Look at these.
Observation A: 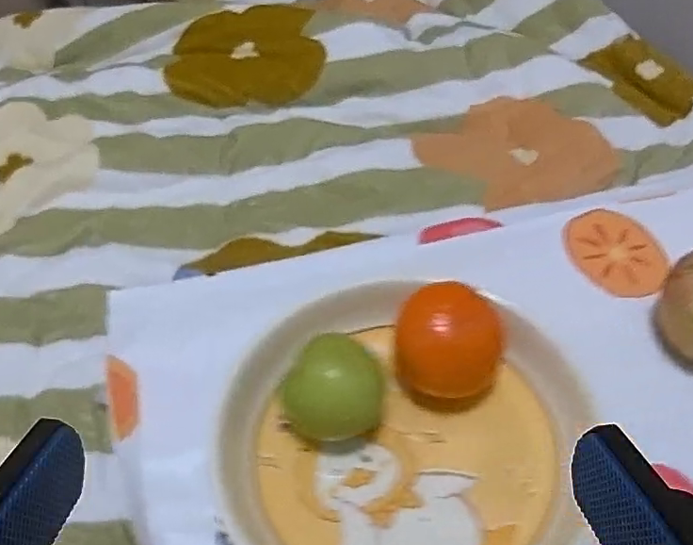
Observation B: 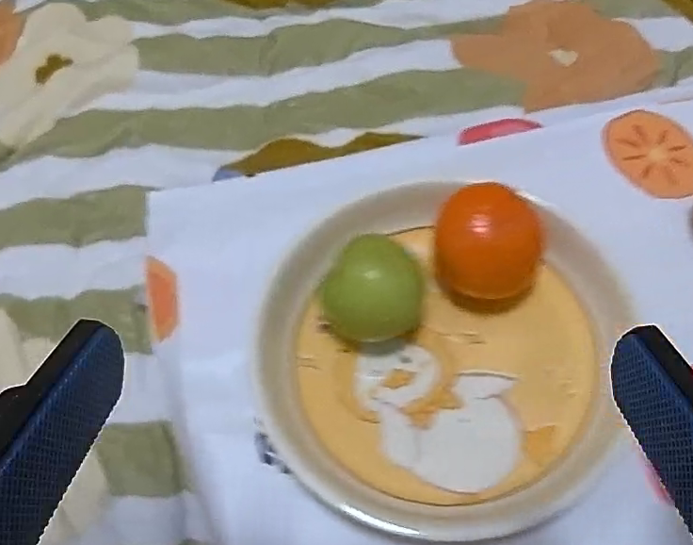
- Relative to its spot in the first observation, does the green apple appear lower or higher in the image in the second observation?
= higher
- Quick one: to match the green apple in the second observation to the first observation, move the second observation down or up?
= down
